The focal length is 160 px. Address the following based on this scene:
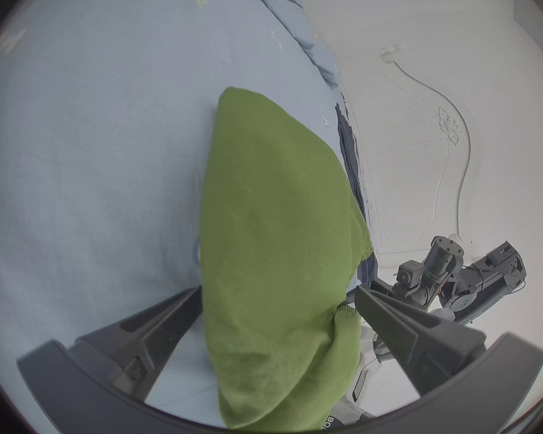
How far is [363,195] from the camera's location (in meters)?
0.72

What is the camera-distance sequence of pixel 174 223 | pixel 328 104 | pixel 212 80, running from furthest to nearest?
pixel 328 104, pixel 212 80, pixel 174 223

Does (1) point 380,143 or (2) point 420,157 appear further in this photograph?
(1) point 380,143

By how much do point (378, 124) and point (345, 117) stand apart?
21.8cm

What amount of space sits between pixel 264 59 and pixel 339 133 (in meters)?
0.39

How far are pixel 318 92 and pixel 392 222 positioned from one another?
2.276 ft

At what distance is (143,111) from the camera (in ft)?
0.23

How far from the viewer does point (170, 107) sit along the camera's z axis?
8.2 centimetres

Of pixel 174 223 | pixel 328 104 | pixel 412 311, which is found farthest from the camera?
pixel 328 104

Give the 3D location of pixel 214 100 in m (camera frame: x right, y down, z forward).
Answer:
(-0.047, -0.092, 0.110)

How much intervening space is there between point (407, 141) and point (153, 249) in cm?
103.9

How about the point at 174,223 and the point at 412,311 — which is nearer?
the point at 412,311

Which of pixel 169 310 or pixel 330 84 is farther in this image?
pixel 330 84

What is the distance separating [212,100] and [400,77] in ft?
4.05

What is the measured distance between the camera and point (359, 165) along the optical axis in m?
0.77

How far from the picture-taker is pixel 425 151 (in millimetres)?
586

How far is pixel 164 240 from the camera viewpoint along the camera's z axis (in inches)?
3.03

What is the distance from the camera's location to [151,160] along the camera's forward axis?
7.4 centimetres

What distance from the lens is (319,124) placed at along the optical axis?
1.070 feet

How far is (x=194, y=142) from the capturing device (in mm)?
96

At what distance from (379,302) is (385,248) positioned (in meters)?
0.85

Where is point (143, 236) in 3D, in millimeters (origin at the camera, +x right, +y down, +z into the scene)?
(-62, 10, 68)

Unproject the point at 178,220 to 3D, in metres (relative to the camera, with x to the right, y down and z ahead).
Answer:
(-0.051, 0.002, 0.084)
